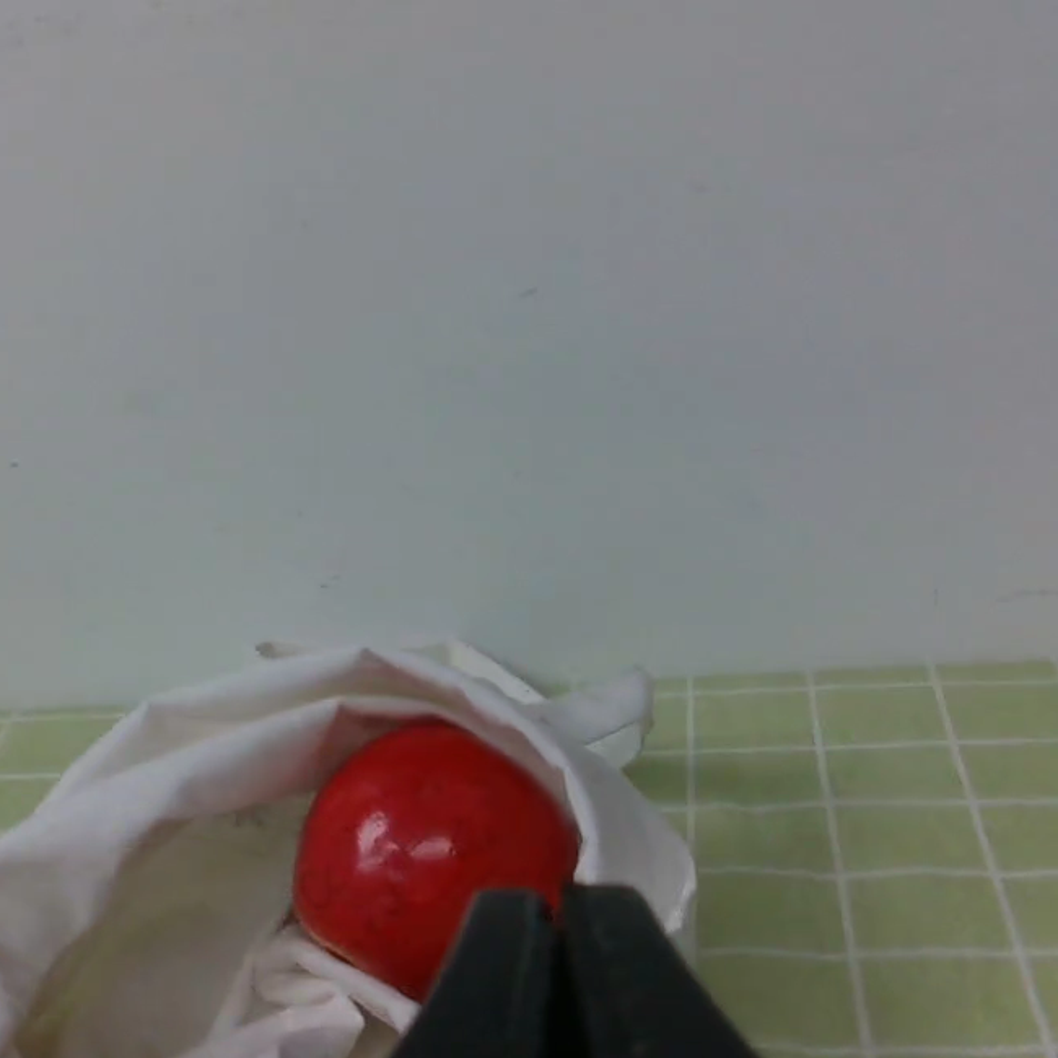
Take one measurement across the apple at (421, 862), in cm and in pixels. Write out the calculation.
Real span ≈ 7.5 cm
Opposite edges: (332, 952), (518, 766)
Span in pixels = √((518 - 332)² + (952 - 766)²) = 263 px
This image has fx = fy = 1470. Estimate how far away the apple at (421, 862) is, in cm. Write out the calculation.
Depth = focal length × real span / span in pixels = 1470 × 7.5 / 263 = 41.9 cm
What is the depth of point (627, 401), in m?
0.589
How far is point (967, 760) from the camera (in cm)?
56.0
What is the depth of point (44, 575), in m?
0.658
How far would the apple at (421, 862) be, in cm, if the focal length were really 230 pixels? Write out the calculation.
Depth = focal length × real span / span in pixels = 230 × 7.5 / 263 = 6.6 cm
